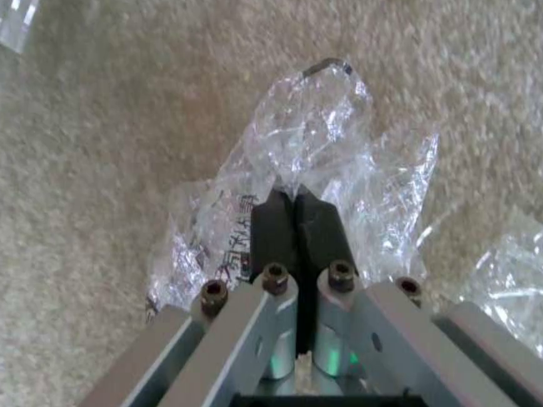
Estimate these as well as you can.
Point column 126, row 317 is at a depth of 15 centimeters.
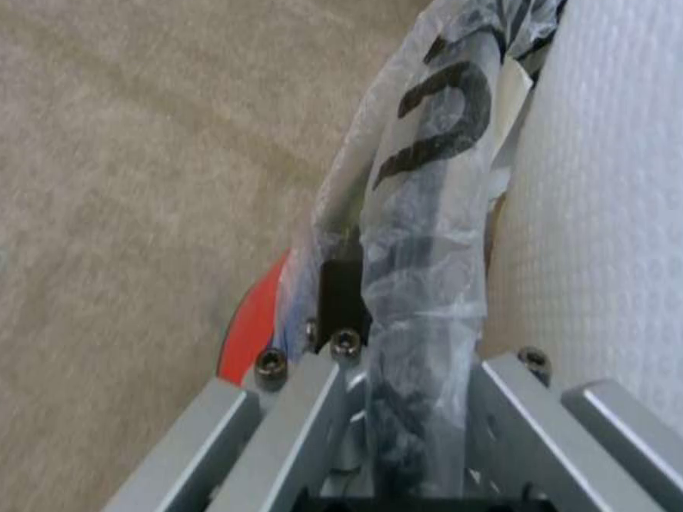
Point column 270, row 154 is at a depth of 56 centimeters.
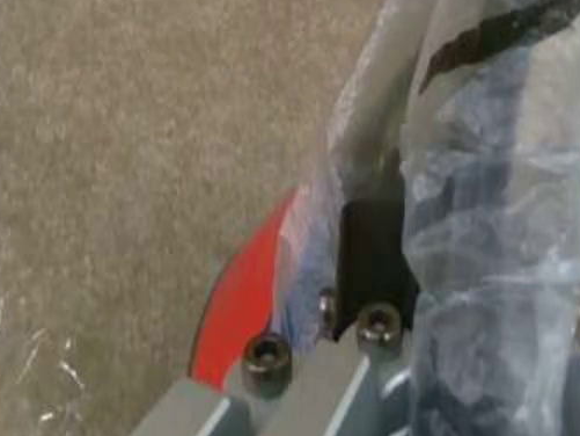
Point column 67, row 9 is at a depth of 50 centimeters.
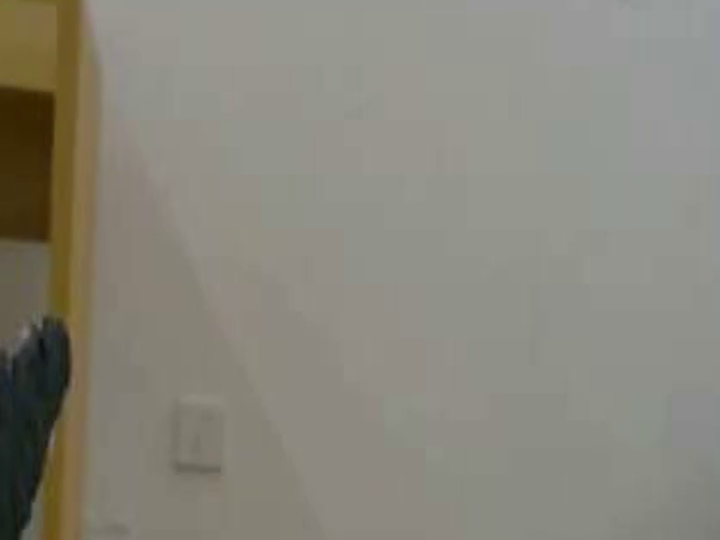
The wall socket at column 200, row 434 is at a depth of 142 centimeters.
